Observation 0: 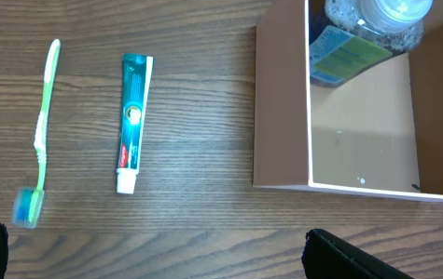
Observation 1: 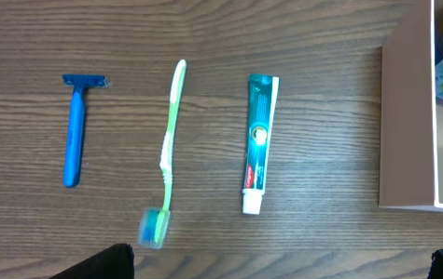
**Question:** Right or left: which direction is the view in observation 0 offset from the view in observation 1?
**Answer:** right

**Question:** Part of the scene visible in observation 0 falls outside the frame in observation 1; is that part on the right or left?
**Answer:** right

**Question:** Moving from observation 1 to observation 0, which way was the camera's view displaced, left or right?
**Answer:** right

